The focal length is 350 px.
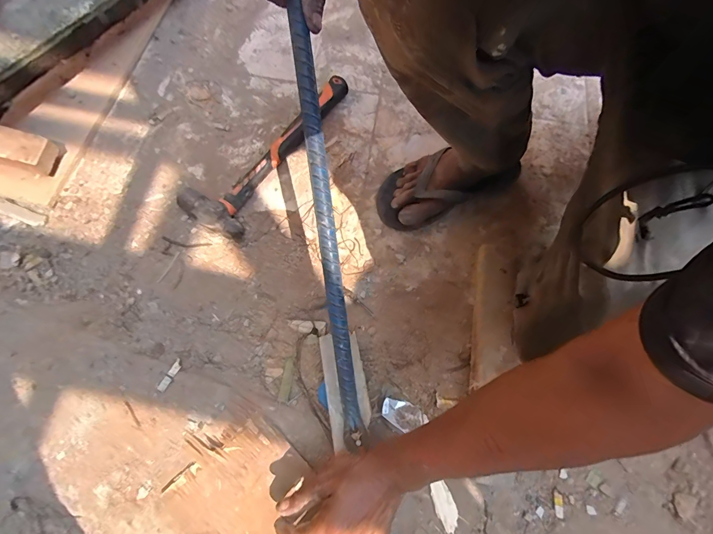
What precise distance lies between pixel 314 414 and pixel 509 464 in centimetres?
27.2

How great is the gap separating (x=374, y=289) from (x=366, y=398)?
0.17m

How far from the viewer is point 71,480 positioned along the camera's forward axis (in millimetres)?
421

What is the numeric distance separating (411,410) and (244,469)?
23.2 cm

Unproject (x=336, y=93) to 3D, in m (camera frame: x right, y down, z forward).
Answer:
(-0.037, -0.317, 0.636)

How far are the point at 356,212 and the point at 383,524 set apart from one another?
0.43 meters

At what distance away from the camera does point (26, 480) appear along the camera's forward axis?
425 millimetres

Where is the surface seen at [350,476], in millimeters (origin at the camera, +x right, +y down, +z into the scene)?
(-6, 220, 365)

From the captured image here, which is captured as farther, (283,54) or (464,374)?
(283,54)

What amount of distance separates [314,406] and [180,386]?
184mm

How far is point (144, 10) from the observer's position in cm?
66.9

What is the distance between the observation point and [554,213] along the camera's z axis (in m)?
0.59

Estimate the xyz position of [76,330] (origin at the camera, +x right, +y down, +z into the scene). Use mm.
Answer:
(-396, 91, 493)

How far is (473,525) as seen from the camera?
1.447 ft

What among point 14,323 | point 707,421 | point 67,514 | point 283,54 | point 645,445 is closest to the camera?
point 707,421

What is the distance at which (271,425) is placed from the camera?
1.500 ft

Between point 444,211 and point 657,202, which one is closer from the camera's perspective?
point 657,202

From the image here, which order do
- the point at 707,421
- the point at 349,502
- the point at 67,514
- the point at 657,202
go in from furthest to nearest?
1. the point at 67,514
2. the point at 349,502
3. the point at 657,202
4. the point at 707,421

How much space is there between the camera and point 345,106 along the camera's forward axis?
65.7 cm

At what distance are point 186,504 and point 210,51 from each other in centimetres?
77.3

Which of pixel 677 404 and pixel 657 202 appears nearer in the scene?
pixel 677 404

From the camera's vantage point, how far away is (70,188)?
0.57 meters

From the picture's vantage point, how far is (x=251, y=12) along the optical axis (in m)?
0.73
